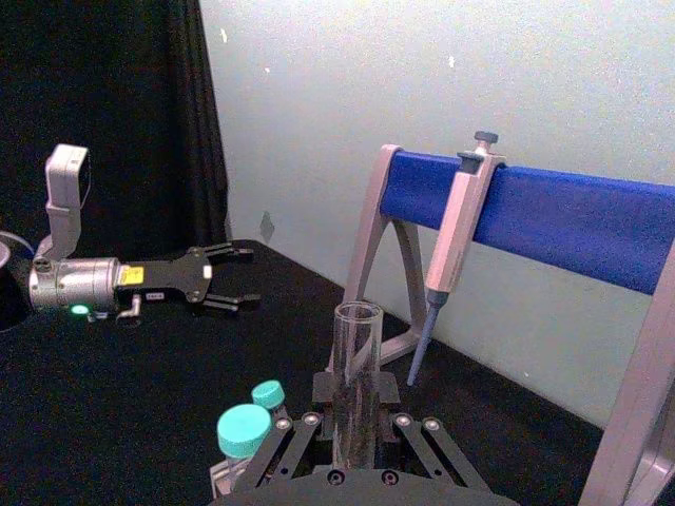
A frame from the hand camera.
Operator: distance from camera to pixel [601, 308]?
Robot: 40.9 cm
Operator: Distance from camera to the test tube: does it exceed 10 cm? (Use "none" if it's out of view.)
Robot: yep
Operator: How far is pixel [479, 172] from where the picture was taken?
Robot: 33.0 cm
